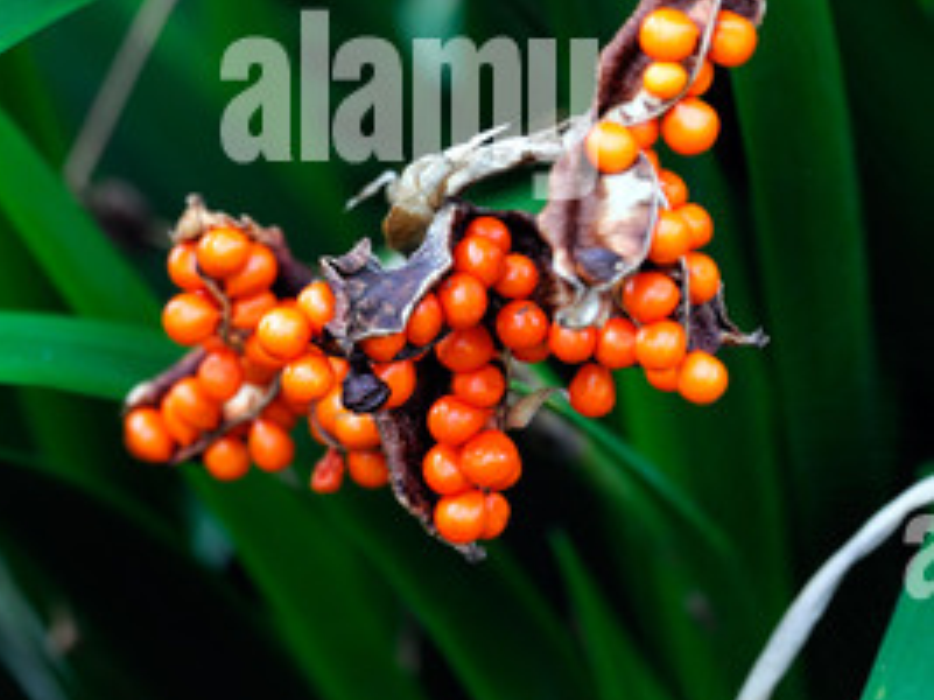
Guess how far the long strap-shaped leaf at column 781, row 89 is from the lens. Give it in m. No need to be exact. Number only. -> 0.38
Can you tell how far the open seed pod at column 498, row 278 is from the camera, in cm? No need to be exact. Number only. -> 33
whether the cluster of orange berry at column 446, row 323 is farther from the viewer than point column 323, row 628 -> No.
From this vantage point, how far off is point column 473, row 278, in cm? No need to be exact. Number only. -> 33
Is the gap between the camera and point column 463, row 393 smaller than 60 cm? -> Yes.
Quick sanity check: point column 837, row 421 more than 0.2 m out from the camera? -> Yes.
